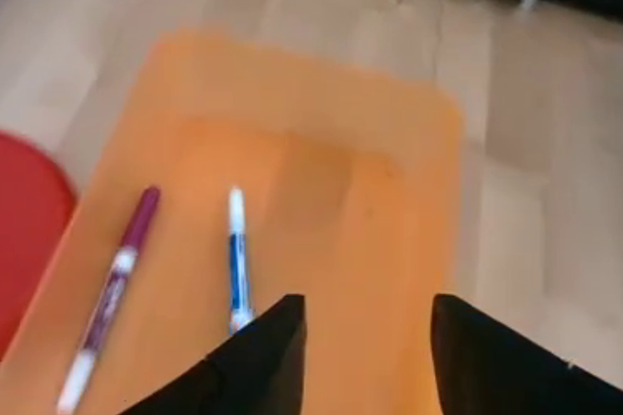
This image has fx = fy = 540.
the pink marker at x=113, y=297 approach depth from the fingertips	0.165 metres.
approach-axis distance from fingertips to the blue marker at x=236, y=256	0.197 metres.
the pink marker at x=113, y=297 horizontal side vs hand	Left.
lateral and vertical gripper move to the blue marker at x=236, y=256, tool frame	Left by 0.058 metres, then down by 0.069 metres.
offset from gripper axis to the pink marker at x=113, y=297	Left by 0.121 metres, then down by 0.080 metres.
